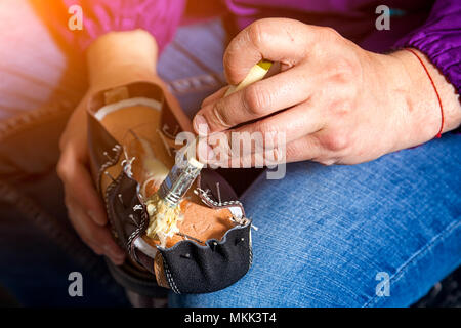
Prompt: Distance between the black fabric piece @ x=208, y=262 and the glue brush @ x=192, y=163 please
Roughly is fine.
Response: 7 cm.

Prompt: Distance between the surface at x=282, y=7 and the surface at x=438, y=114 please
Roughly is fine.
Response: 17 cm.

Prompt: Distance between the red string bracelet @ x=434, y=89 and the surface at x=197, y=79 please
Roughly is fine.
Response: 24 cm.

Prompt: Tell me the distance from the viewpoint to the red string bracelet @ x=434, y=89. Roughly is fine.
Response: 51 cm.

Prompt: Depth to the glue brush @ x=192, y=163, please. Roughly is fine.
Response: 46 cm.

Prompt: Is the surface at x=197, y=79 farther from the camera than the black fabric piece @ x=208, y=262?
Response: Yes.

